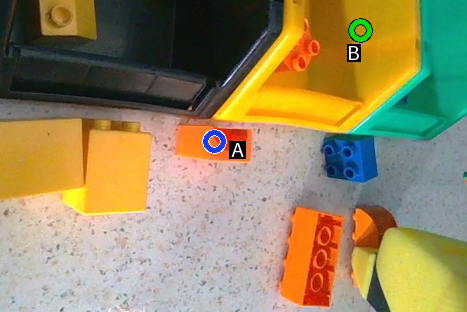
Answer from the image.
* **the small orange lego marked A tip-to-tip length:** 0.045 m.
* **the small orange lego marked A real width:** 0.018 m.
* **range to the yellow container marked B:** 0.269 m.
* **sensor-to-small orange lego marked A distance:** 0.216 m.
